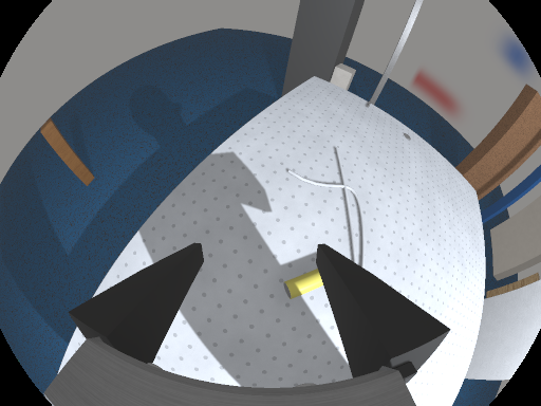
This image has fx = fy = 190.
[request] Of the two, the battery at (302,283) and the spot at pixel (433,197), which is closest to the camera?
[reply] The battery at (302,283)
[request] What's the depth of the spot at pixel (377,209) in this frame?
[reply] Around 227 mm
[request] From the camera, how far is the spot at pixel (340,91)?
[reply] Around 388 mm
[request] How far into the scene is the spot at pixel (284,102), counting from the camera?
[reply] Around 321 mm
